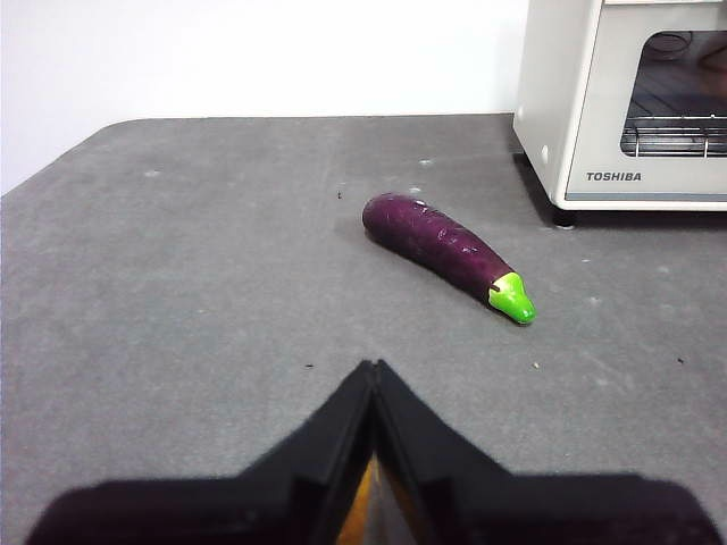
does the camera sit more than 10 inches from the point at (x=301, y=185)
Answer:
Yes
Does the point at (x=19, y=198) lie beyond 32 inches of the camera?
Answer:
No
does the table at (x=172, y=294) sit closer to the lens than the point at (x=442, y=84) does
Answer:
Yes
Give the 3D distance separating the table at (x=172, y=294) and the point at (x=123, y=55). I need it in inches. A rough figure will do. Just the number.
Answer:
19
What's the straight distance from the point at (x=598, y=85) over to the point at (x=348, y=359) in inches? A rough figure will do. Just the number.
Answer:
10
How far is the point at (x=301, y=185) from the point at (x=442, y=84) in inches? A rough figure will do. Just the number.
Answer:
12
